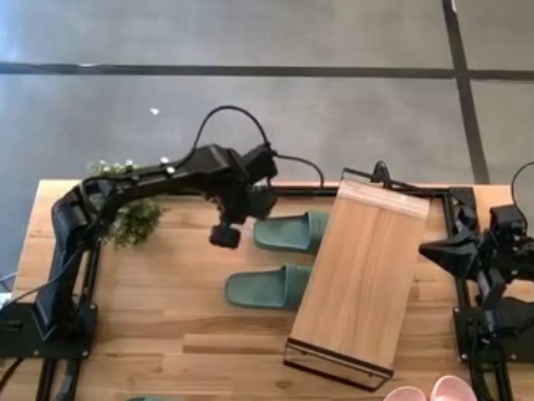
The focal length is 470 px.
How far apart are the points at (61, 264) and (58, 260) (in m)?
0.013
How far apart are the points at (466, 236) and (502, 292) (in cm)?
10.4
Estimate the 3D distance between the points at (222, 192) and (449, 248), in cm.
41.7
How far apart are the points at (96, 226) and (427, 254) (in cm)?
50.7
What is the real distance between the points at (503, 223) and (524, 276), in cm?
10.4
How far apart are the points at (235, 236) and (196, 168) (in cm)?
20.7
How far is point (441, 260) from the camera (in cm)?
69.1
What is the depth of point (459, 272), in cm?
69.2
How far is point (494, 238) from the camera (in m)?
0.668
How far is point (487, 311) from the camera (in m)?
0.644
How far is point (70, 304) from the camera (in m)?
0.910
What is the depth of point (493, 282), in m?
0.613
